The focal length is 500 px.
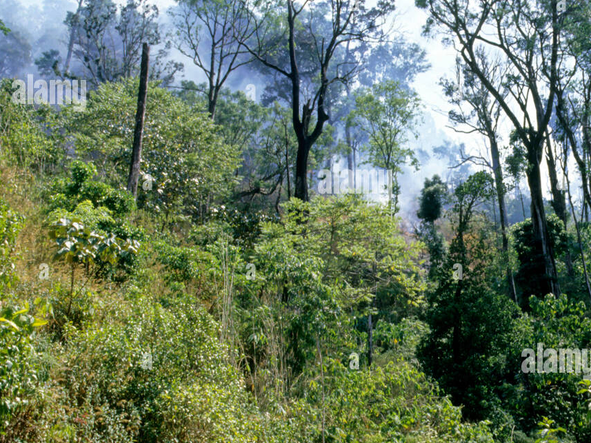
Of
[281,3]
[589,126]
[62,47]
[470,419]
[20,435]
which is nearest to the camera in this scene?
[20,435]

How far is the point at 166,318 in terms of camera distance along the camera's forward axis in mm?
5985

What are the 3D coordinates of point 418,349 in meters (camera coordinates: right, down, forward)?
(2.91, 3.01, 11.44)

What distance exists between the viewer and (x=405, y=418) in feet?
20.7

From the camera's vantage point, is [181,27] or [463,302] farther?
[181,27]

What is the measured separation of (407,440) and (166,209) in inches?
397

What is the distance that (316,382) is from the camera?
274 inches

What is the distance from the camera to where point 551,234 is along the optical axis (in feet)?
51.6

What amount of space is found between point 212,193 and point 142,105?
512cm

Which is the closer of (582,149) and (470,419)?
(470,419)

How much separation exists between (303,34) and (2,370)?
103 feet

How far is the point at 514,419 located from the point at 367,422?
452 cm

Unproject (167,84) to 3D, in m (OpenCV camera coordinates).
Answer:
(-8.27, -9.05, 33.85)

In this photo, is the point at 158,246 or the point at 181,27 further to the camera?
the point at 181,27

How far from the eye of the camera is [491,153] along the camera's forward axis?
22305 mm

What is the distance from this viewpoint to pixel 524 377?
9.98 meters

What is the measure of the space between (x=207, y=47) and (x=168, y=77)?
3.69m

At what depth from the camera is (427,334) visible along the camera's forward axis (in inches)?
458

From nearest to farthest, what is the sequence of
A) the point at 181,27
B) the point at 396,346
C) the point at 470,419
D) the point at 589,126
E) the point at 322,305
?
the point at 322,305 → the point at 470,419 → the point at 396,346 → the point at 589,126 → the point at 181,27

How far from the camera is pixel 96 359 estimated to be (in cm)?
518

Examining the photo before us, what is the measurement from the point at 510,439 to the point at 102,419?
6420mm

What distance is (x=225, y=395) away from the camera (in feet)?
16.8

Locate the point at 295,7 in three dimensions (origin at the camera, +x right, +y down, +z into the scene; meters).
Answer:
(0.03, -7.13, 16.58)
